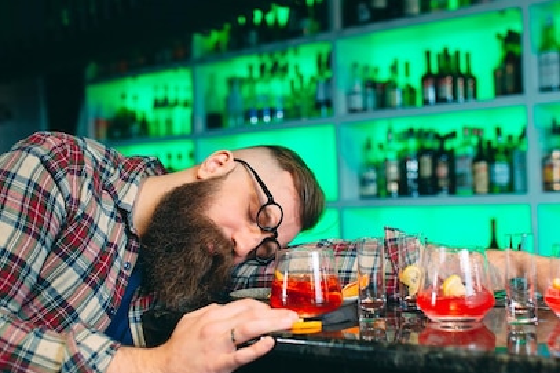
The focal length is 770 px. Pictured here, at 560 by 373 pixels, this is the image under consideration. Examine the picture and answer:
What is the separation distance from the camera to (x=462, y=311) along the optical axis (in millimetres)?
1181

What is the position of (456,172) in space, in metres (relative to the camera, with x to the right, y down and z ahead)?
(0.75, -0.06, 3.26)

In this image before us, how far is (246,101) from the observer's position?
4145 mm

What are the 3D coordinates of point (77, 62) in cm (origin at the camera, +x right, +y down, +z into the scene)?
(-107, -65, 409)

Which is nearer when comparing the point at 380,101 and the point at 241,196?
the point at 241,196

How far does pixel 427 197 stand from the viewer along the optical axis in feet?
10.7

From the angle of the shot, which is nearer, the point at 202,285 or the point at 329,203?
the point at 202,285

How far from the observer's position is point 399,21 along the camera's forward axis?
3313mm

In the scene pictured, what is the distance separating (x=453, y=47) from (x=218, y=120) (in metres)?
1.37

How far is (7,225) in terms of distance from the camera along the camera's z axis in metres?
1.29

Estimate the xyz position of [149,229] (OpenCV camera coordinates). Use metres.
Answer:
(-0.27, 0.09, 1.57)

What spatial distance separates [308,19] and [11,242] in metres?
2.76

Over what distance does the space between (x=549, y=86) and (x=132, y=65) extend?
2.62 metres

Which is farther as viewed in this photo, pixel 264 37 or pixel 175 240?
pixel 264 37

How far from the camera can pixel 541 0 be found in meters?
2.91

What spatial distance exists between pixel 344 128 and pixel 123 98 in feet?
6.18

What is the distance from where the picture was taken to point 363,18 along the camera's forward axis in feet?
11.6

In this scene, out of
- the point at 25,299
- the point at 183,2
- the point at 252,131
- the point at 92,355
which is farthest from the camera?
the point at 252,131

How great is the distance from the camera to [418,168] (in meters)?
3.39

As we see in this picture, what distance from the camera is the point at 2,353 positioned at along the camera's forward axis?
1.13m

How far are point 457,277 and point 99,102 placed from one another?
13.7 ft

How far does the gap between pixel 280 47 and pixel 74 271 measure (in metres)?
2.49

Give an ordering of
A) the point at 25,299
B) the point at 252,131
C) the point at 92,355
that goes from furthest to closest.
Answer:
the point at 252,131, the point at 25,299, the point at 92,355
